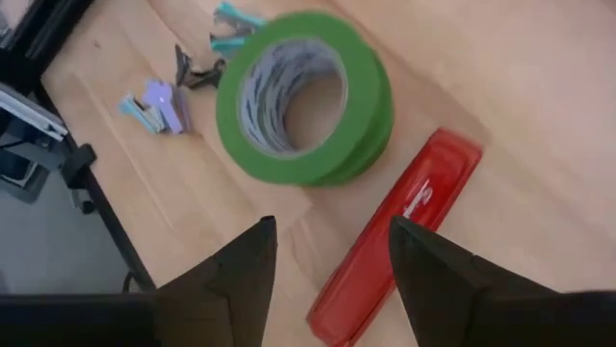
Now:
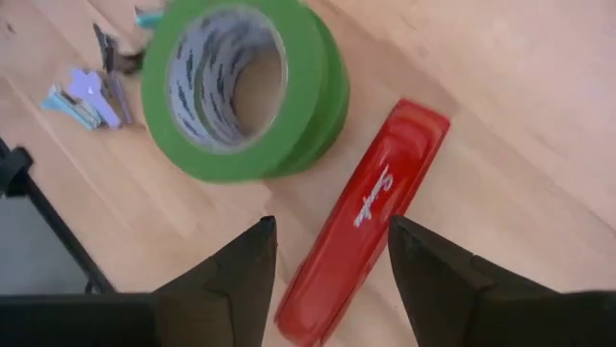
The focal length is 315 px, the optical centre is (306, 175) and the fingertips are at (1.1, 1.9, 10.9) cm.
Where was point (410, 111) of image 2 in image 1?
[448, 137]
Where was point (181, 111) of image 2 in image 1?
[247, 120]
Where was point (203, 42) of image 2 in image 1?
[272, 66]
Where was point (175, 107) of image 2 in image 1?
[243, 116]
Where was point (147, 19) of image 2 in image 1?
[218, 44]
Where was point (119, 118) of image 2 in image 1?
[182, 125]
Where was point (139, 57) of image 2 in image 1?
[205, 75]
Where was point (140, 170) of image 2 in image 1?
[192, 172]
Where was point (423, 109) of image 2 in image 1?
[459, 136]
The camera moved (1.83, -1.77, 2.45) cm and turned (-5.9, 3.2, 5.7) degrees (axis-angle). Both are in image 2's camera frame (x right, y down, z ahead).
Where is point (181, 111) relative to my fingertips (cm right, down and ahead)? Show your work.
Match in image 1: (247, 120)
Lens distortion: small
Corrected for the turn = (247, 120) rotated by (5.9, -3.2, -5.7) degrees = (220, 92)
Shift in x = 220 - 181 = 39 px
Pixels from centre = 220 - 306 = -86 px
Depth = (focal length × move right - pixels from centre × move ahead) / shift = (315 × 1.83 - (-86) × 2.45) / 39 = (576.45 - (-210.7)) / 39 = 787.15 / 39 = 20.2 cm
Right of the camera = (x - centre x) × depth / focal length = (181 - 306) × 20.2 / 315 = -8.0 cm
Down from the camera = (y - centre y) × depth / focal length = (111 - 175) × 20.2 / 315 = -4.1 cm
From the fingertips = (right, down, depth) - fingertips = (-8.0, -4.1, 20.2) - (1.1, 1.9, 10.9) = (-9.1, -6.0, 9.3) cm
Between the fingers? no
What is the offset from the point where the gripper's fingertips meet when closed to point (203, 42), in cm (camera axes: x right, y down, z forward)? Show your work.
Match in image 1: (272, 66)
Lens distortion: small
Corrected for the turn = (272, 66) rotated by (5.9, -3.2, -5.7) degrees = (239, 32)
Shift in x = 239 - 203 = 36 px
Pixels from centre = 239 - 306 = -67 px
Depth = (focal length × move right - pixels from centre × move ahead) / shift = (315 × 1.83 - (-67) × 2.45) / 36 = (576.45 - (-164.15)) / 36 = 740.6 / 36 = 20.6 cm
Right of the camera = (x - centre x) × depth / focal length = (203 - 306) × 20.6 / 315 = -6.7 cm
Down from the camera = (y - centre y) × depth / focal length = (42 - 175) × 20.6 / 315 = -8.7 cm
From the fingertips = (right, down, depth) - fingertips = (-6.7, -8.7, 20.6) - (1.1, 1.9, 10.9) = (-7.8, -10.6, 9.7) cm
Between the fingers? no
